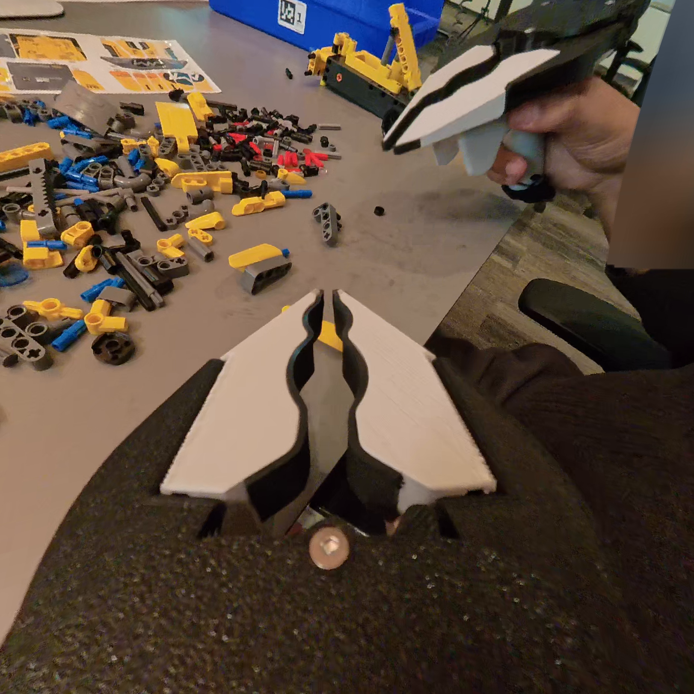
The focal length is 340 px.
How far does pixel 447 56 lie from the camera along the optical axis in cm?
23.4

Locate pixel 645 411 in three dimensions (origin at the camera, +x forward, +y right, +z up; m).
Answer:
(0.209, 0.170, -0.036)

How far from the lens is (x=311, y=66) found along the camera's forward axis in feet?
1.19

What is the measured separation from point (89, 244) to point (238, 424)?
0.17 metres

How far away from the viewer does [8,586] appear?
10.3 cm

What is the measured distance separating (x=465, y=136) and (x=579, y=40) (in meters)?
0.08

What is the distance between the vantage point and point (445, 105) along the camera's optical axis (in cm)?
19.9

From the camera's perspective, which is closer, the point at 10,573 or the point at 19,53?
the point at 10,573

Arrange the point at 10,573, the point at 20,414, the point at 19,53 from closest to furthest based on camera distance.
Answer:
the point at 10,573, the point at 20,414, the point at 19,53

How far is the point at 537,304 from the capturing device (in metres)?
0.40

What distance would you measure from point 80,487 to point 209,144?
0.789 ft

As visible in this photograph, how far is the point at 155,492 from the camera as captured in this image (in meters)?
0.06

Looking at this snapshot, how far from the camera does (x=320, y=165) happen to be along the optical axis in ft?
0.91

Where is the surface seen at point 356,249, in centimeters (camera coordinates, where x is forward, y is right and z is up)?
(23.4, 0.6, 6.8)

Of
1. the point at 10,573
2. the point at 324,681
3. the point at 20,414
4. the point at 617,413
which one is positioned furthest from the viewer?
the point at 617,413

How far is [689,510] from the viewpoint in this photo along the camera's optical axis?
16.2cm

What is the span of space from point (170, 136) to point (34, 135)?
0.09 m

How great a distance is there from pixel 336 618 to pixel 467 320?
4.473 ft

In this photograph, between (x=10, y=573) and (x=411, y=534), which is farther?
(x=10, y=573)

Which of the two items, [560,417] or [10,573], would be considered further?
[560,417]

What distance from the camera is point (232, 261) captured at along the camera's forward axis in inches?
6.96

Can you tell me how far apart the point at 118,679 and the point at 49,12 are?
0.55m

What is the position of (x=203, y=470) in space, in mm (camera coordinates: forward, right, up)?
(67, -28, -24)
